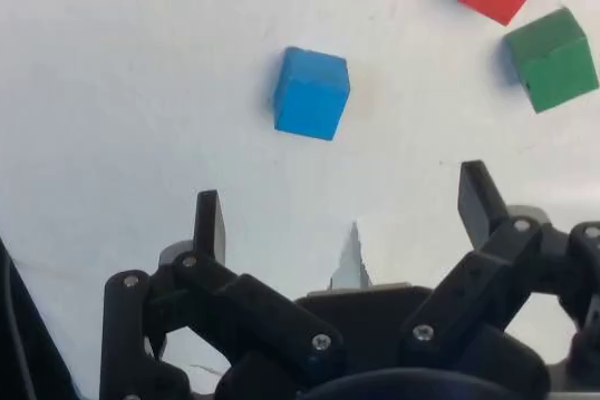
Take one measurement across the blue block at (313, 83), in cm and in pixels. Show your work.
Real size ≈ 6.7 cm
Endpoints: (302, 134), (320, 53)
Apparent size = √((320 - 302)² + (134 - 53)²) = 83 px
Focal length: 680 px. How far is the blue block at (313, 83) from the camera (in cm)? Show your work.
Distance from the camera = focal length · real size / apparent size = 680 · 6.7 / 83 = 54.9 cm
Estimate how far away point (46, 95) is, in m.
0.591
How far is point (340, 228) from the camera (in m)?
0.697
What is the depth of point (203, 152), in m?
0.631
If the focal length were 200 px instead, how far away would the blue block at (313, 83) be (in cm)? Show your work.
Distance from the camera = focal length · real size / apparent size = 200 · 6.7 / 83 = 16.1 cm
